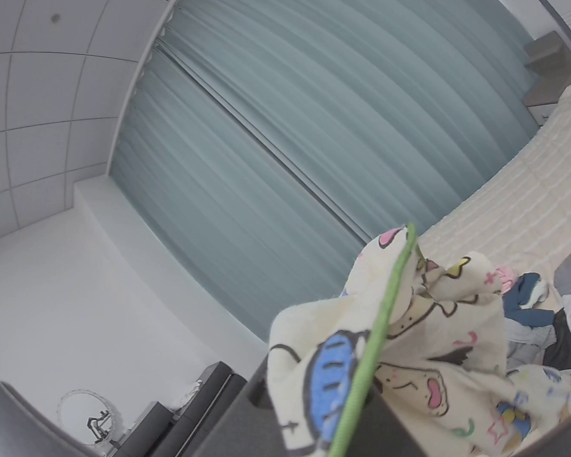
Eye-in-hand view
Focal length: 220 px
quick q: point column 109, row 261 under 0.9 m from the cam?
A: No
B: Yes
A: No
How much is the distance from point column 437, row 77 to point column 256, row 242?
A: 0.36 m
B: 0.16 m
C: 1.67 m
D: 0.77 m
C: 1.67 m
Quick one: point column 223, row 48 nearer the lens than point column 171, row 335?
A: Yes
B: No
A: Yes
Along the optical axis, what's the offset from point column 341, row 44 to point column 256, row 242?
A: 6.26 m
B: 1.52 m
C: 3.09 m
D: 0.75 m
D: 0.75 m
